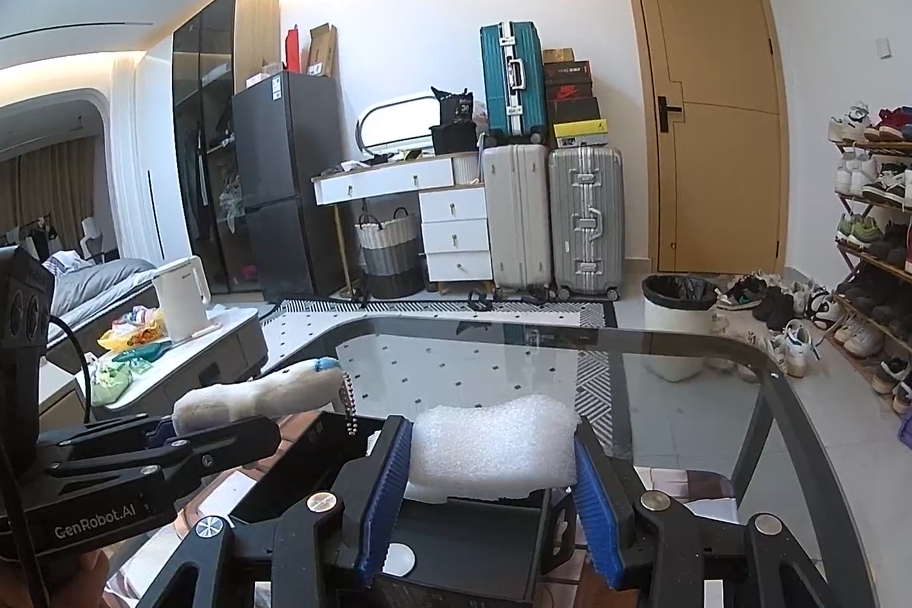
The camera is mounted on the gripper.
| width across the white foam block at (x=513, y=448) | 3 cm. |
| the white foam block at (x=513, y=448) estimated length | 5 cm. |
| closer: the white kettle at (x=183, y=294) or the white foam block at (x=513, y=448) | The white foam block. |
| spatial distance the black box at (x=577, y=108) to the white foam block at (x=513, y=448) | 194 cm. |
